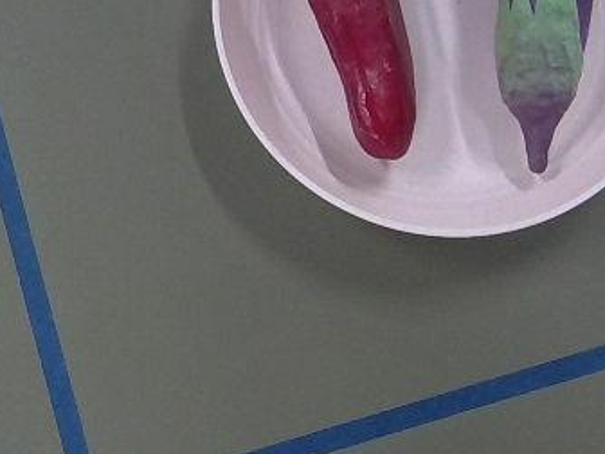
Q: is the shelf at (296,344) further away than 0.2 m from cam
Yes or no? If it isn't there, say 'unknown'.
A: unknown
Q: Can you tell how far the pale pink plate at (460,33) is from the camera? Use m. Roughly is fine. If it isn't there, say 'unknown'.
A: 0.37 m
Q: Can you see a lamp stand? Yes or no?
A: No
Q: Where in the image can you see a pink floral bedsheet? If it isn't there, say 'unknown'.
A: unknown
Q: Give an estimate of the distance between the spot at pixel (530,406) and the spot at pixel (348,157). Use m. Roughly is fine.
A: 0.13 m
